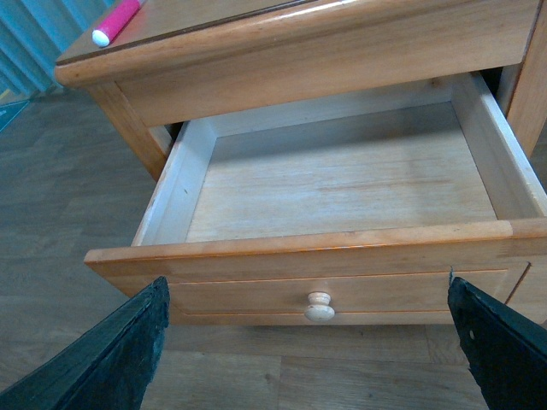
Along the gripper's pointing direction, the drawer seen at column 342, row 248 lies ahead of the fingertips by 0.11 meters.
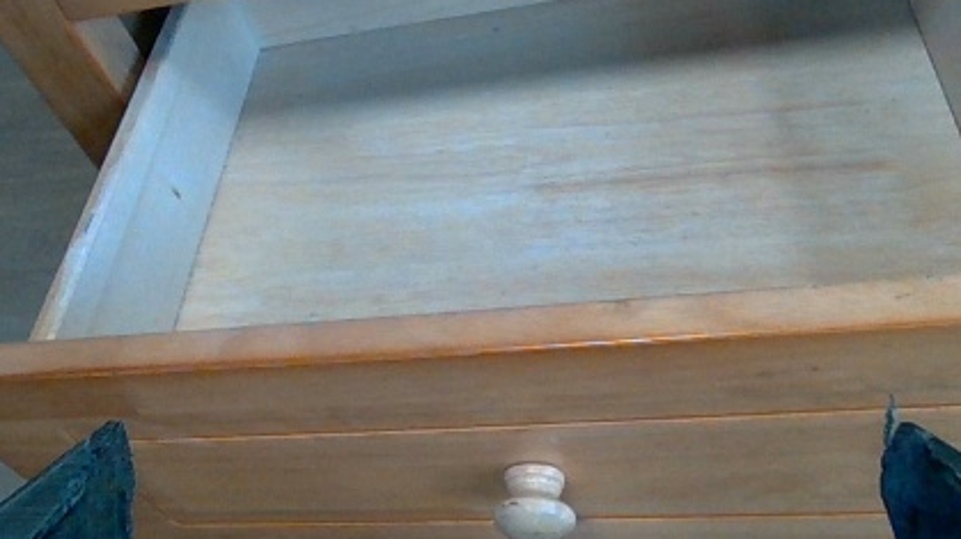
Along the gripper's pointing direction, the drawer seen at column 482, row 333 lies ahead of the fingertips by 0.12 meters.
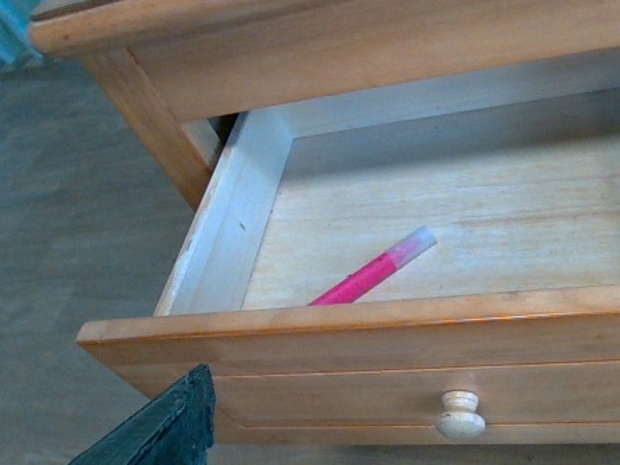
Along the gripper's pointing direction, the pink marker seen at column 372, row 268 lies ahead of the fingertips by 0.26 meters.
